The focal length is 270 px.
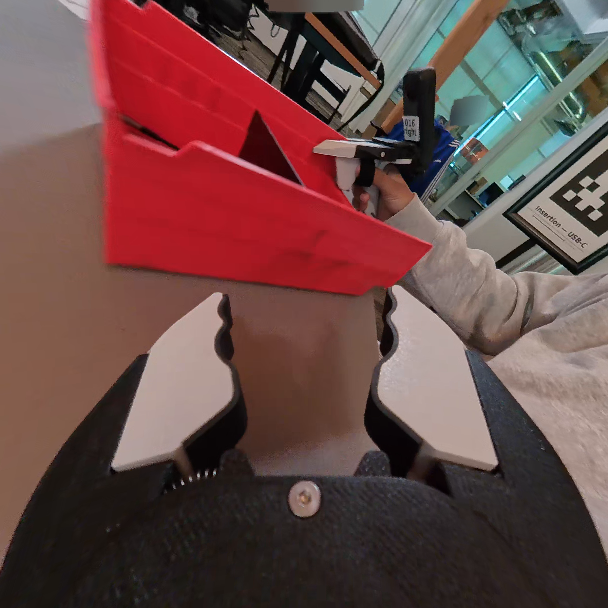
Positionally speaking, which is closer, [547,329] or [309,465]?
[309,465]

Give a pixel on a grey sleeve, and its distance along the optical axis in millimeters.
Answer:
(477, 286), 435 millimeters

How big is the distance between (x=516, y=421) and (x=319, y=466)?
0.148 m

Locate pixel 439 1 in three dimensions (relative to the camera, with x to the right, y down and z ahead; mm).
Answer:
(2057, -4580, 4253)

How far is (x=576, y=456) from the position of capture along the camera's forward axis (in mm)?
218

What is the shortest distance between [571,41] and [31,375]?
598.3 centimetres

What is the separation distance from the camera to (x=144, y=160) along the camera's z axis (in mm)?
131

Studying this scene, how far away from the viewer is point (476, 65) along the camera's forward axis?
15.672 ft

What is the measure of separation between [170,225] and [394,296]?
13.6cm

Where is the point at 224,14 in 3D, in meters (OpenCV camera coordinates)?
(-0.754, -2.746, 2.701)

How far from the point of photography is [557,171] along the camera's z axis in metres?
0.686

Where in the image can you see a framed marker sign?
(582,198)

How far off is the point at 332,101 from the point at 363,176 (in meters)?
4.797

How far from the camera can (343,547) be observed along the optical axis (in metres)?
0.043

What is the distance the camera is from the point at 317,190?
0.412m

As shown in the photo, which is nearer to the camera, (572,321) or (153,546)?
(153,546)

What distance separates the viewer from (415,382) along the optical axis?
7.6 centimetres

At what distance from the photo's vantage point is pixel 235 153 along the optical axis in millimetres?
338

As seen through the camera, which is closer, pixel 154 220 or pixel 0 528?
pixel 0 528

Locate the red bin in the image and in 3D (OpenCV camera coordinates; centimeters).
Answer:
(212, 215), at (-5.5, -5.3, 16.9)
